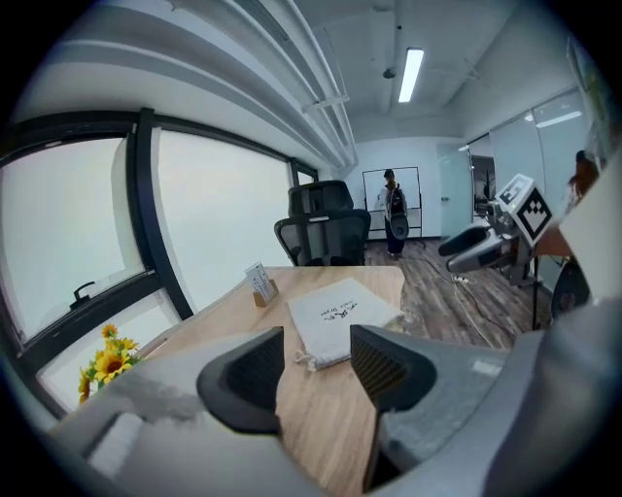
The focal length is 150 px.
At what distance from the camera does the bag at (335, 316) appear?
about 0.38m
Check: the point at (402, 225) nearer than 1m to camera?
no
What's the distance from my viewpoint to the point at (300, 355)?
about 0.28m
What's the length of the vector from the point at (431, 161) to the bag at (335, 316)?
about 3.68m
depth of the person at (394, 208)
about 2.29m
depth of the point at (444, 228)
about 2.52m
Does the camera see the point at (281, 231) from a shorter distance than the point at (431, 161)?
yes
